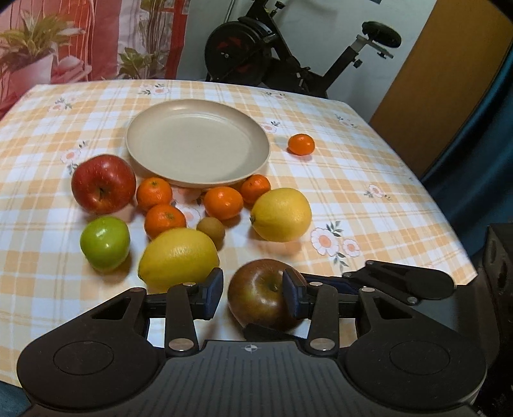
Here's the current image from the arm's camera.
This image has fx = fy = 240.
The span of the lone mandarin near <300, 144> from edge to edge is 4.5 centimetres.
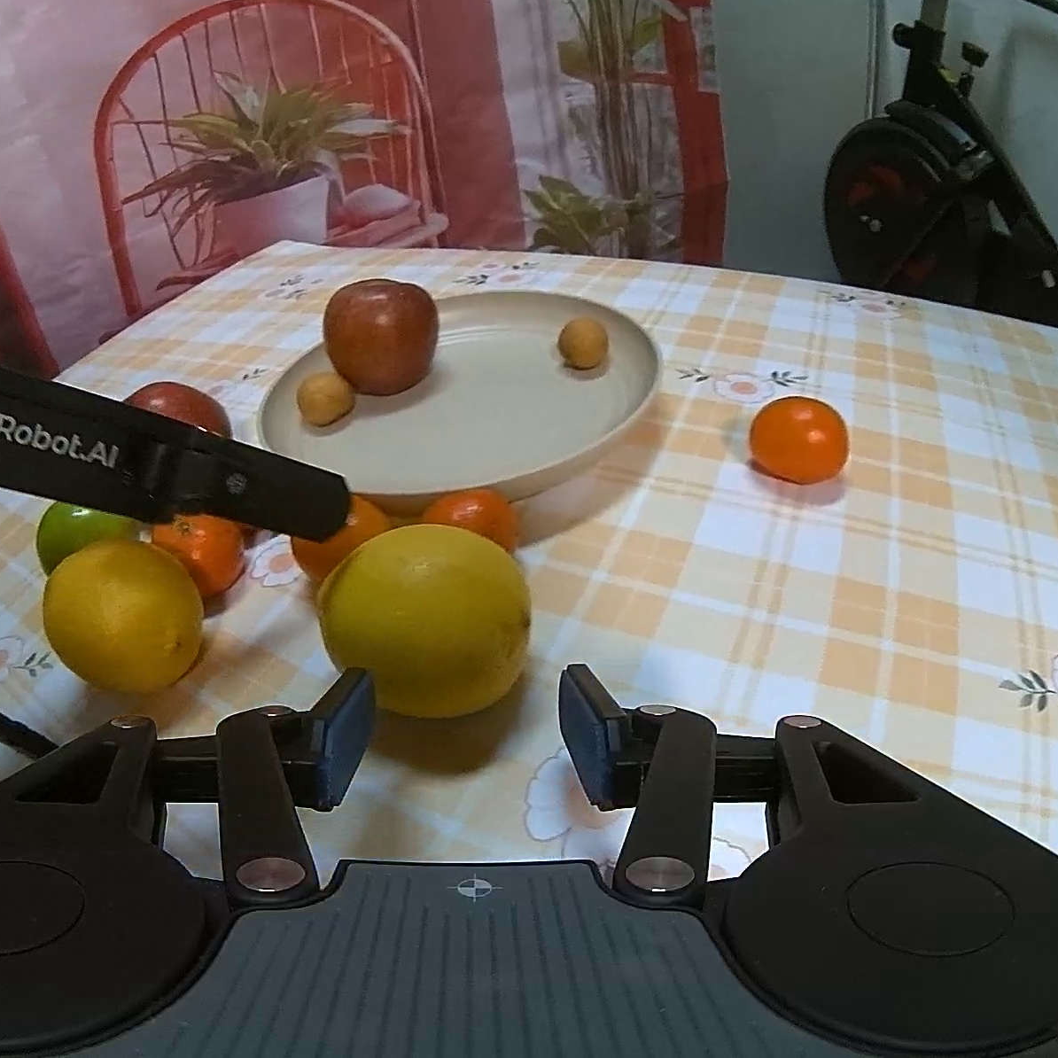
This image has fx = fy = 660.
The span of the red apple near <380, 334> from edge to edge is 5.8 centimetres.
